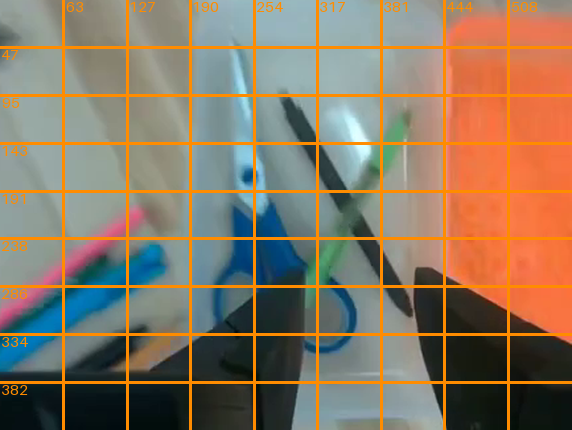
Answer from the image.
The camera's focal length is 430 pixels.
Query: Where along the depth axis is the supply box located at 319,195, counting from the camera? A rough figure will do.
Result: 10 inches
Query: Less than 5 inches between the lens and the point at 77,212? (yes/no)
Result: no
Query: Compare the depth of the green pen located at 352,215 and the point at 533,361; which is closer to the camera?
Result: the point at 533,361
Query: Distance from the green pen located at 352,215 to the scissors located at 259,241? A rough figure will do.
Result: 2 inches
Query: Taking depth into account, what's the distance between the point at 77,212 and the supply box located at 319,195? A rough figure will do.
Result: 5 inches
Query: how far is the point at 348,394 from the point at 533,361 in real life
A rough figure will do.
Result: 8 inches
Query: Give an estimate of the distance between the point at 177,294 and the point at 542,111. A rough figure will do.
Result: 10 inches
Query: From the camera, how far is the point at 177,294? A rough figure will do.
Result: 10 inches
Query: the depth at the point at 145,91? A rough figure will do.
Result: 10 inches
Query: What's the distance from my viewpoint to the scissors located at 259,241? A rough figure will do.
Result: 10 inches
